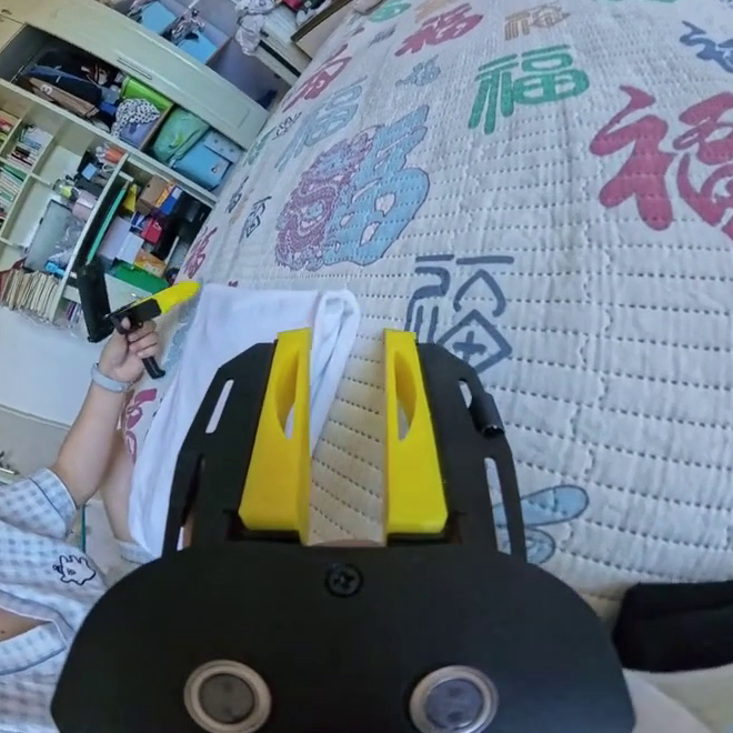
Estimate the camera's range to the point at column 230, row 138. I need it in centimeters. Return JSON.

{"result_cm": 184.3}

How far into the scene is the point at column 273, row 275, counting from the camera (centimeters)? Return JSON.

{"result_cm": 30.6}

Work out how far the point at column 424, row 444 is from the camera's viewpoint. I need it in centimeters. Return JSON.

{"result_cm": 7.7}

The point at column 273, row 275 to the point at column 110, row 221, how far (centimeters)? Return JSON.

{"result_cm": 233.2}

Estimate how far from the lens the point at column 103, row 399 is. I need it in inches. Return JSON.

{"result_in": 17.4}

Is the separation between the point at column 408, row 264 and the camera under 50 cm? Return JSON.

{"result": true}

